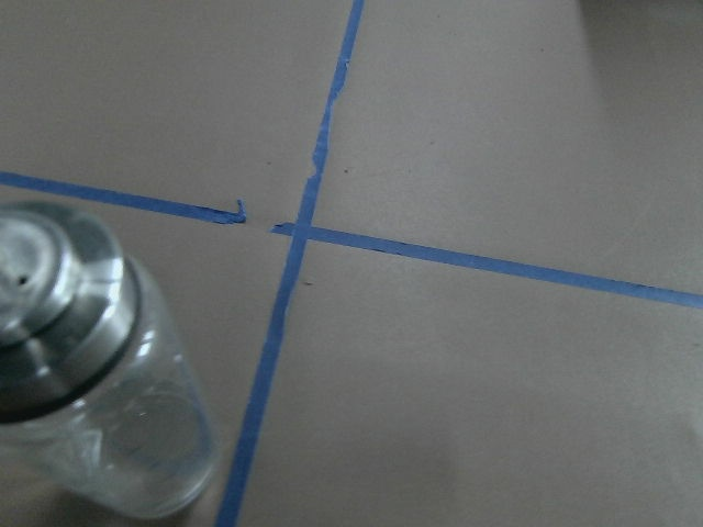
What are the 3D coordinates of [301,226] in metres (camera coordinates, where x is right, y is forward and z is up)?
(-0.034, 0.334, 0.023)

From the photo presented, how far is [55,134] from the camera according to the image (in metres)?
0.350

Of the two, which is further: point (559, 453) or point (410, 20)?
point (410, 20)

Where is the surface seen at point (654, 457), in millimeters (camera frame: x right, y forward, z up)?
(168, 282, -109)

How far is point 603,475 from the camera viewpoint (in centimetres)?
27.3

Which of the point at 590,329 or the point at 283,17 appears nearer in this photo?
the point at 590,329

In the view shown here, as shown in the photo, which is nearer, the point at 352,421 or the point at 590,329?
the point at 352,421

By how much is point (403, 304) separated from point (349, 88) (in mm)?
194

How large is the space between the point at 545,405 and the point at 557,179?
17.7 cm

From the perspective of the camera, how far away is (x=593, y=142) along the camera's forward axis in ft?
1.339

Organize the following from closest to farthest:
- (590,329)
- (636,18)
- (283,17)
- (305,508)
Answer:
(305,508) → (590,329) → (283,17) → (636,18)

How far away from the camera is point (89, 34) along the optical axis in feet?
1.335

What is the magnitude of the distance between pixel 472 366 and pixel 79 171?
11.09 inches

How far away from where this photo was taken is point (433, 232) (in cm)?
34.4

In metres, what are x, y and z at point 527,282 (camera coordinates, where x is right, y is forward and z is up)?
(0.114, 0.332, -0.014)

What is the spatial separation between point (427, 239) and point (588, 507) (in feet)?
0.583

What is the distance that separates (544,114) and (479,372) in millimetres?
238

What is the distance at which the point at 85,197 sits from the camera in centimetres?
32.7

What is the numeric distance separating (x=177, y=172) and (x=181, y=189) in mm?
15

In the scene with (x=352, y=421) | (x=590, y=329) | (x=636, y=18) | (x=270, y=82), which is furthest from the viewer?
(x=636, y=18)

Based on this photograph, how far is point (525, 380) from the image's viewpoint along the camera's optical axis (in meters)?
0.297

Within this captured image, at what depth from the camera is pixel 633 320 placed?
12.85 inches

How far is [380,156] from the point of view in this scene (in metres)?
0.374
